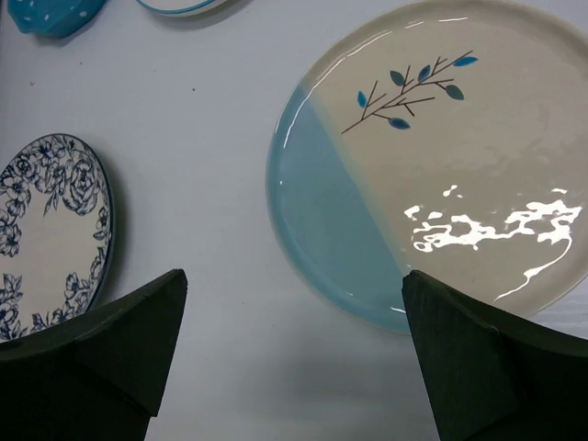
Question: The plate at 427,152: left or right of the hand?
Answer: right

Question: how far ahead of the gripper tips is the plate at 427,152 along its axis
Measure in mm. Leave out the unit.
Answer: 99

